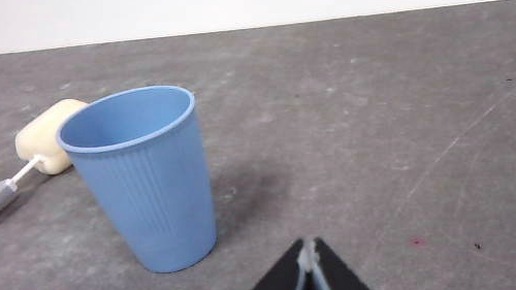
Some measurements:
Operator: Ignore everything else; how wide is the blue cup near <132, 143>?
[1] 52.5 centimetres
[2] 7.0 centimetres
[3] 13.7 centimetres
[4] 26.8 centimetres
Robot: 2
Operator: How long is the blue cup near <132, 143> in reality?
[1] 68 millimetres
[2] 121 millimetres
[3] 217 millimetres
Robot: 2
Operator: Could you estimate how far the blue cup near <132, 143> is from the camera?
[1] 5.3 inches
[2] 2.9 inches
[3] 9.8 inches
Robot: 3
